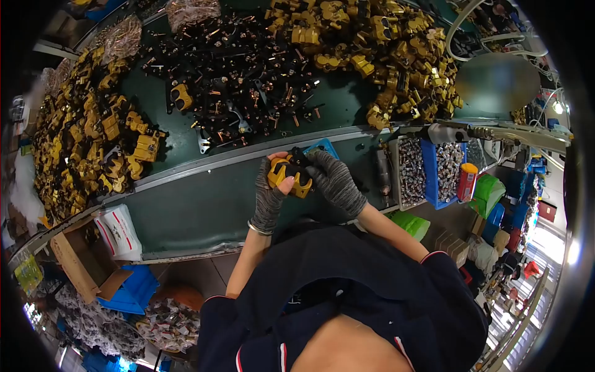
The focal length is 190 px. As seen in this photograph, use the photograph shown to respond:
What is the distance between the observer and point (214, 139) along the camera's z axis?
19.39 inches

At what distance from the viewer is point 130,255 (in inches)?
20.43

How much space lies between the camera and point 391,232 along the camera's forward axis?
0.32 m

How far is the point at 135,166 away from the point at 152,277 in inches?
31.52

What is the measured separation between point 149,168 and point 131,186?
10.8 centimetres

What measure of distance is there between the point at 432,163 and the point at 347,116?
0.30 meters

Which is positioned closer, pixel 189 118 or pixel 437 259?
pixel 437 259

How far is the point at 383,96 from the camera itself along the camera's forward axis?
489 mm

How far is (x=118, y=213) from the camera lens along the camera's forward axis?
48.8cm

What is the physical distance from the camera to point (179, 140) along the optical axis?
0.49 meters

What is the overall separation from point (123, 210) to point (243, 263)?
20.97 inches

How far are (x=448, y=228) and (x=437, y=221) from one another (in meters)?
0.17

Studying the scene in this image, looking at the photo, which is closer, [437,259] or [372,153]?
[437,259]

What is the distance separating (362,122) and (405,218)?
57.6 centimetres

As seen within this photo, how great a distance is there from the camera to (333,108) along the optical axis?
0.53 m

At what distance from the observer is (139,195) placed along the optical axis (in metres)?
0.50

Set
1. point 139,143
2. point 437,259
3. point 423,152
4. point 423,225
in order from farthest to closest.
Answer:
point 423,225
point 423,152
point 139,143
point 437,259

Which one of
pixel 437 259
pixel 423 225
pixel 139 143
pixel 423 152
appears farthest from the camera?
pixel 423 225

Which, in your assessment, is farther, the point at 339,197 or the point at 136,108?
the point at 136,108

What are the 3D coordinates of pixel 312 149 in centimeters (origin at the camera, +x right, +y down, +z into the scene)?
(6.6, -11.0, 52.5)

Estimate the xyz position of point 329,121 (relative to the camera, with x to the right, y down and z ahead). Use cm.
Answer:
(12.0, -20.0, 53.6)

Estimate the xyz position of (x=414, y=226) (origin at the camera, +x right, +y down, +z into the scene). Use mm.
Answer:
(613, 187, 771)

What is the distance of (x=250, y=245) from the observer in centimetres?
35.6
